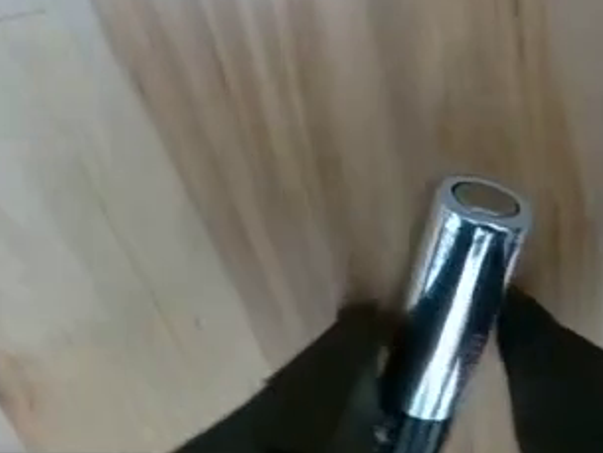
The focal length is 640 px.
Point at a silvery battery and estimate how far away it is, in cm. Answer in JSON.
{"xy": [451, 311], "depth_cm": 8.1}
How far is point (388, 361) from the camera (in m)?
0.089
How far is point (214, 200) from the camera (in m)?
0.079
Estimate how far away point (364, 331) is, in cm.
9.3
